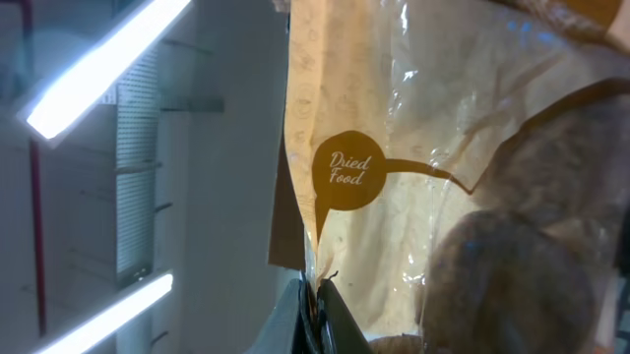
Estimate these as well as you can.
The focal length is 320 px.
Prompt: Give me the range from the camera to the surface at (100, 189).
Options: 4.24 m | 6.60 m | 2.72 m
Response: 2.72 m

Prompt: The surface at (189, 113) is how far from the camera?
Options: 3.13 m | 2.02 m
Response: 3.13 m

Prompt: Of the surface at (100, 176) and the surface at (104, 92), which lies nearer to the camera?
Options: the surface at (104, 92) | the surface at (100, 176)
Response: the surface at (104, 92)

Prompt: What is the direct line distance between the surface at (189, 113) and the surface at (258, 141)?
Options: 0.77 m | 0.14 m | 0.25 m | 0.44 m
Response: 0.77 m

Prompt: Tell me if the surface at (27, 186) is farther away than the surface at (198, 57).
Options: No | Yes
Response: No

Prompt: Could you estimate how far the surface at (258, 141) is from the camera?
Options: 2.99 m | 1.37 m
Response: 2.99 m

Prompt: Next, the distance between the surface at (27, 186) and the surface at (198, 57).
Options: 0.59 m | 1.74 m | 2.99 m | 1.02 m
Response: 1.74 m

